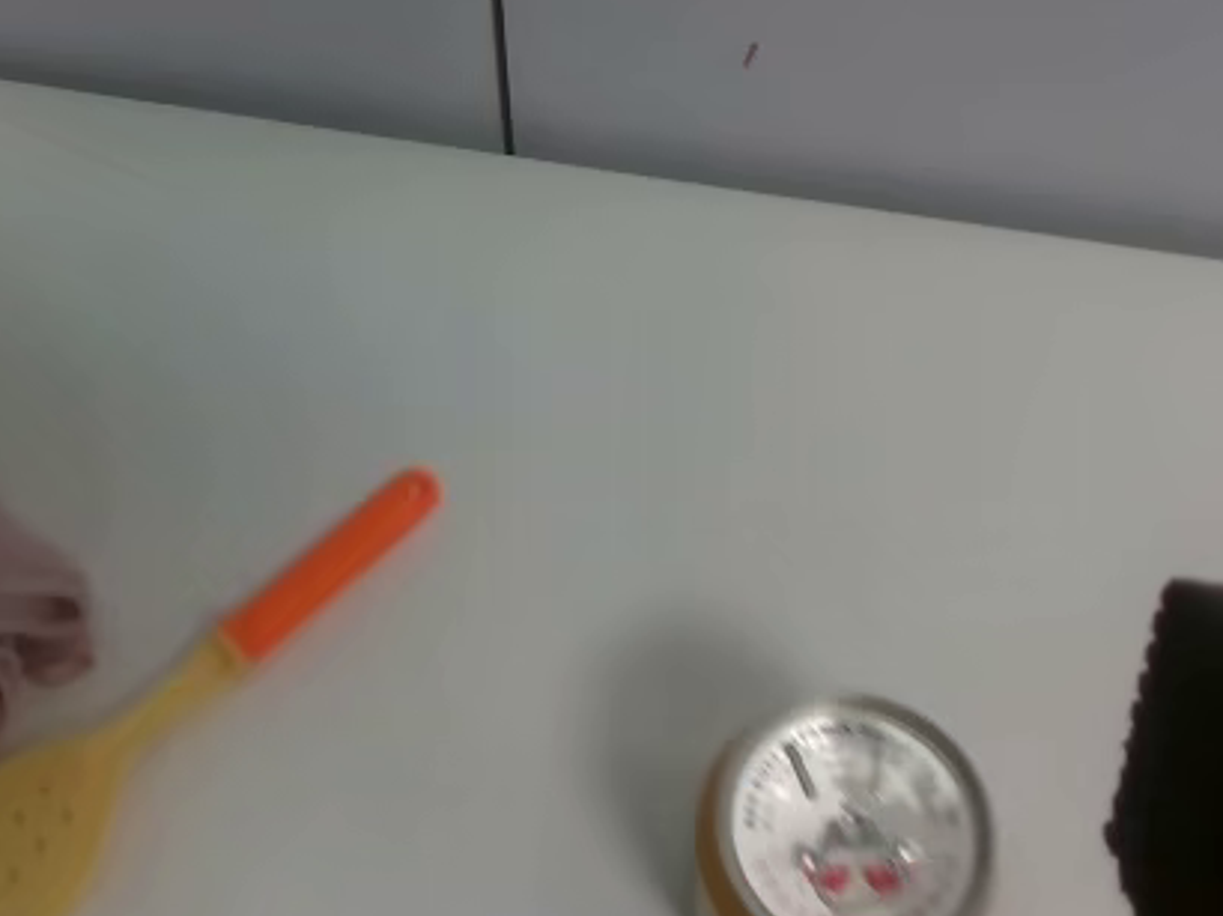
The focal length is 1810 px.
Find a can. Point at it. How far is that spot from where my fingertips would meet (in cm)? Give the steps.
Where the fingertips would meet: pixel (405, 717), depth ≈ 12.0 cm
Can: pixel (848, 845), depth ≈ 40.0 cm
Forward = object depth - fingertip depth = 40.0 - 12.0 = 28.0 cm
Right of the fingertips ≈ 10.2 cm
Down from the fingertips ≈ 9.7 cm
Straight-line distance = sqrt(forward^2 + right^2 + down^2) = sqrt(28.0^2 + 10.2^2 + 9.7^2) = 31.3 cm
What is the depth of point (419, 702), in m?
0.520
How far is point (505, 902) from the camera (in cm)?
49.1
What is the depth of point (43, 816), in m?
0.501
